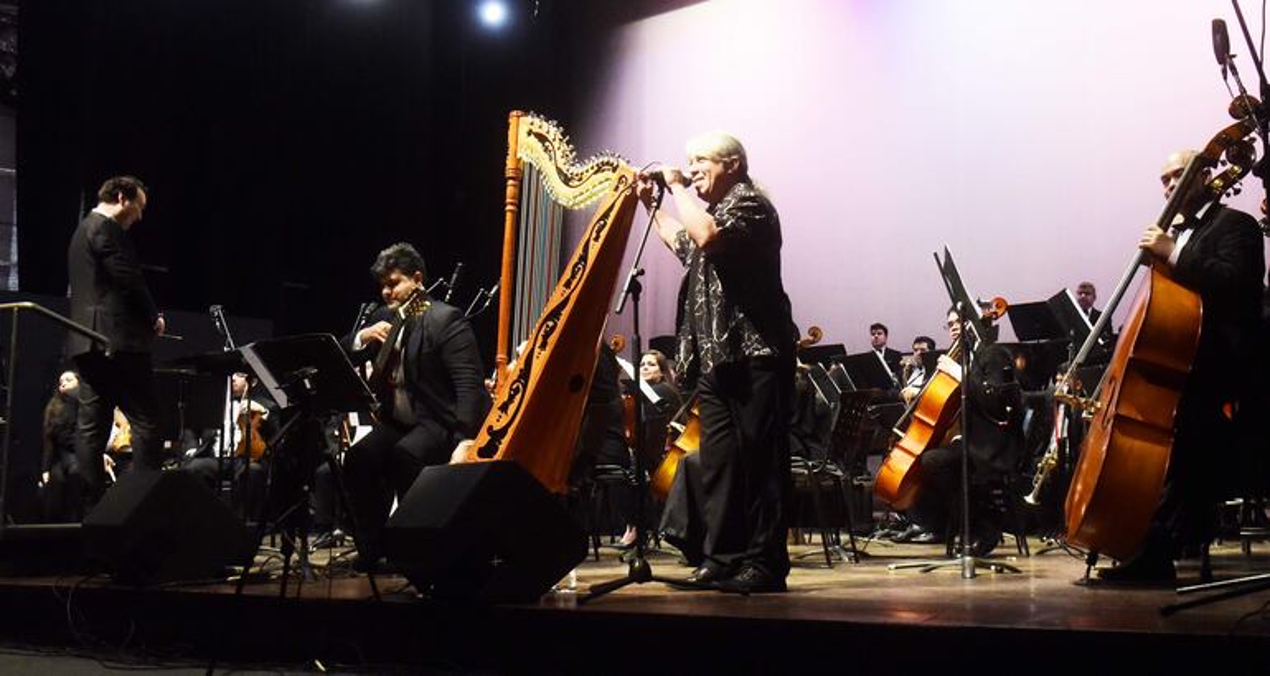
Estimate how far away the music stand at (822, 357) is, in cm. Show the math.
Edge pixels: (797, 356), (847, 355)
True span across the view ≈ 39.7 cm
Span in pixels = √((847 - 797)² + (356 - 355)²) = 50 px
Focal length ≈ 1130 px
Depth = focal length · true span / span in pixels = 1130 · 39.7 / 50 = 897.2 cm
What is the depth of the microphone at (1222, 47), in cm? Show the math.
Edge pixels: (1215, 18), (1224, 75)
True span across the view ≈ 15.1 cm
Span in pixels = √((1224 - 1215)² + (75 - 18)²) = 58 px
Depth = focal length · true span / span in pixels = 1130 · 15.1 / 58 = 294.2 cm
